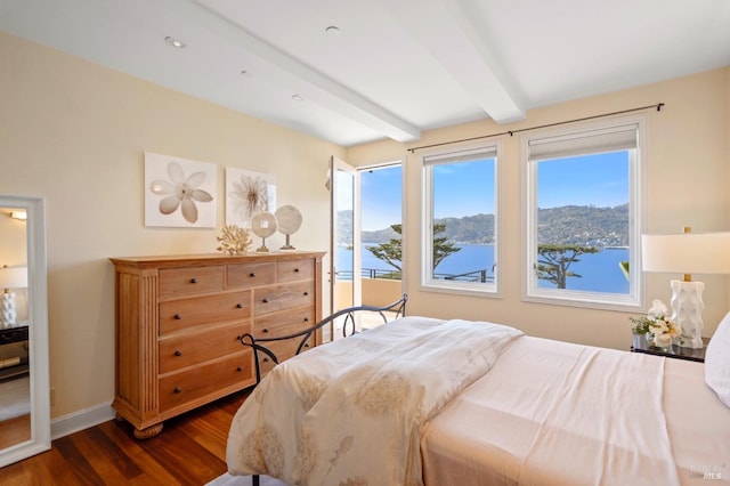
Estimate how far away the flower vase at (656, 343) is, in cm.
219.9
